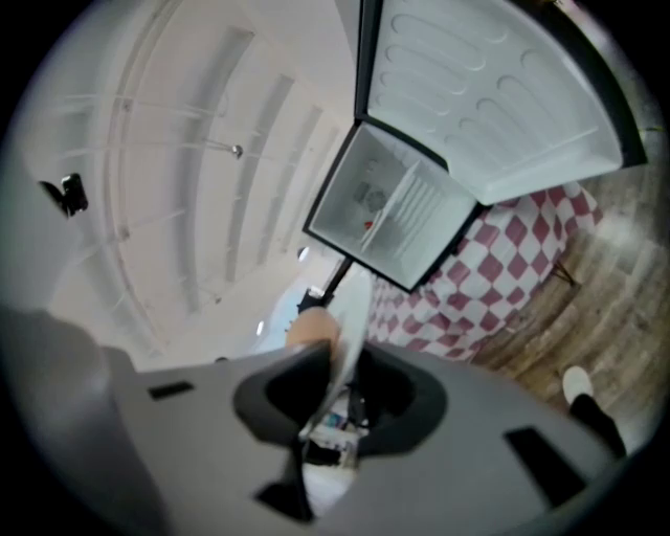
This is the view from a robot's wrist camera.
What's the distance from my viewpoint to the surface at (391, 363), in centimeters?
The surface at (391, 363) sits about 7.0 centimeters away.
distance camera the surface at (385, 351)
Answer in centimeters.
The surface at (385, 351) sits about 8.4 centimeters away.
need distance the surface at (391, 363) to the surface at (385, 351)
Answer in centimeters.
It comes to 1.4 centimeters.
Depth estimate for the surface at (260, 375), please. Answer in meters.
Its depth is about 0.055 meters.
